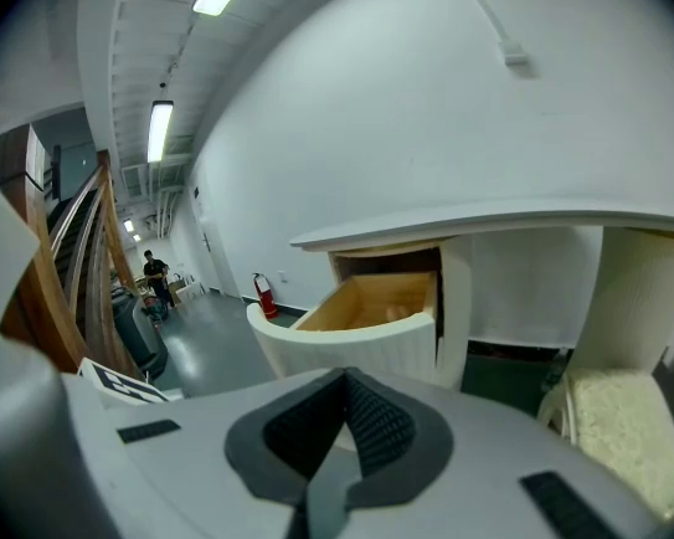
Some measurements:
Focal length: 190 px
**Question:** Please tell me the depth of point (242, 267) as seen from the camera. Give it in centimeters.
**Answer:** Approx. 210.7 centimeters

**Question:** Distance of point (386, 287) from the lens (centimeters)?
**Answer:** Approx. 43.8 centimeters

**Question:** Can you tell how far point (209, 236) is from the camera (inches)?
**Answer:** Approx. 101.8 inches

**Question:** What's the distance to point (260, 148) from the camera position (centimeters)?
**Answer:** Approx. 124.1 centimeters

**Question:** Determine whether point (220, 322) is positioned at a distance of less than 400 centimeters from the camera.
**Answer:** Yes

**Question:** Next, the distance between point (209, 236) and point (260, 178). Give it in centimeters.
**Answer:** Approx. 184.9 centimeters

